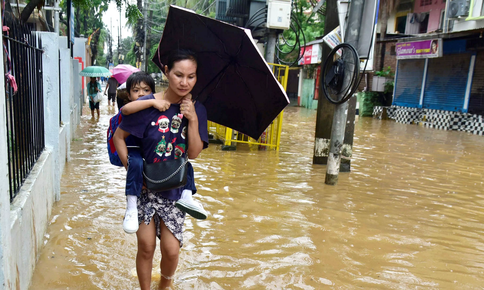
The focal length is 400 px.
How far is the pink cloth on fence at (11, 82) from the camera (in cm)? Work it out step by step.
Edges: (8, 73), (14, 94)
Actual span ≈ 15.9 cm
Span in the image = sqrt((14 - 8)^2 + (94 - 73)^2) = 22 px
Distance = focal length * actual span / span in the image = 400 * 15.9 / 22 = 289.1 cm
